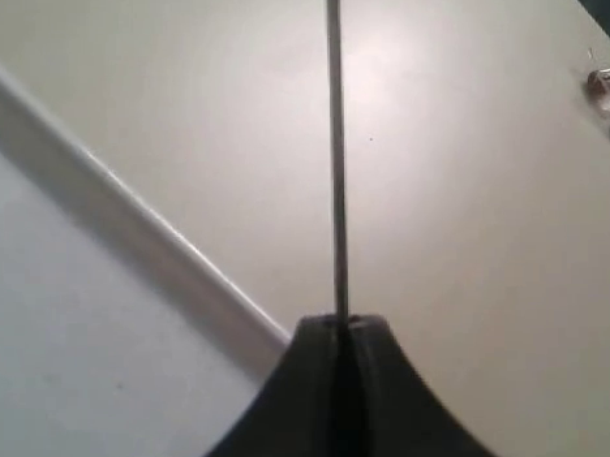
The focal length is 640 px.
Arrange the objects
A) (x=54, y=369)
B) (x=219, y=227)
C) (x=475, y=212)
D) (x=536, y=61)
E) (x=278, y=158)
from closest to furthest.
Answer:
(x=54, y=369) < (x=219, y=227) < (x=278, y=158) < (x=475, y=212) < (x=536, y=61)

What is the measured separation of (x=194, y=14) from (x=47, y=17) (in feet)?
0.241

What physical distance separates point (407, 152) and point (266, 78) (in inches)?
3.78

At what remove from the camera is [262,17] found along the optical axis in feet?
1.117

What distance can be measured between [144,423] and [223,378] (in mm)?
33

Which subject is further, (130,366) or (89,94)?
(89,94)

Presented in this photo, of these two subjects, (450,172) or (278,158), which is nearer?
(278,158)

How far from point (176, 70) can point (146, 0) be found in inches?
1.52

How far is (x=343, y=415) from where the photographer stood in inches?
4.24

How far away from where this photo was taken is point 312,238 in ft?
0.965

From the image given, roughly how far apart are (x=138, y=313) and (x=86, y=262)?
2.5cm

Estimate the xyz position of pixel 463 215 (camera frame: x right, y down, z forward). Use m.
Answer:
(0.093, -0.008, 0.373)

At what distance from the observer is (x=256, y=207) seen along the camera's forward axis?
28.2 centimetres

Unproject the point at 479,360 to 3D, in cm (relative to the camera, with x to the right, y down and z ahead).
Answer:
(8.8, 6.6, 32.6)

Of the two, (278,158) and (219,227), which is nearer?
(219,227)

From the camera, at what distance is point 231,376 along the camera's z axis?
24.0 centimetres

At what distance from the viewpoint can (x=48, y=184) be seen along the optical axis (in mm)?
229

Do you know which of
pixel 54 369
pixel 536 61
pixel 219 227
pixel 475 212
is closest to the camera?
pixel 54 369

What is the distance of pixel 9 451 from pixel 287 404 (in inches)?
5.40

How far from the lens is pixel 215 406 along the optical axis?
0.231 metres

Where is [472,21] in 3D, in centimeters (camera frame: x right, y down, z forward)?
(13.2, -16.4, 49.5)

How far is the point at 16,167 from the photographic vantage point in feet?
0.739

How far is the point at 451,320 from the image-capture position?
1.072 feet
